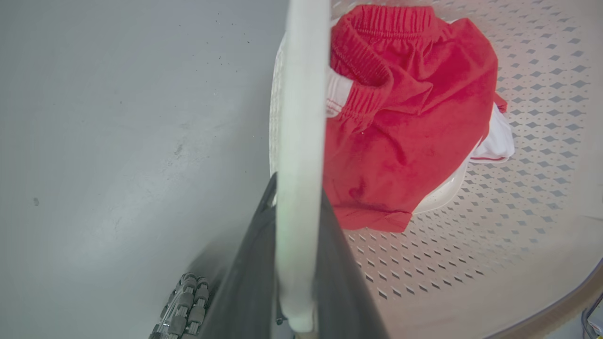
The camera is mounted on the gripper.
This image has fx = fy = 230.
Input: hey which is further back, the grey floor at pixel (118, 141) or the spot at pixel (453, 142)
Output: The grey floor at pixel (118, 141).
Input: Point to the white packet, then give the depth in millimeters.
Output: No white packet visible.
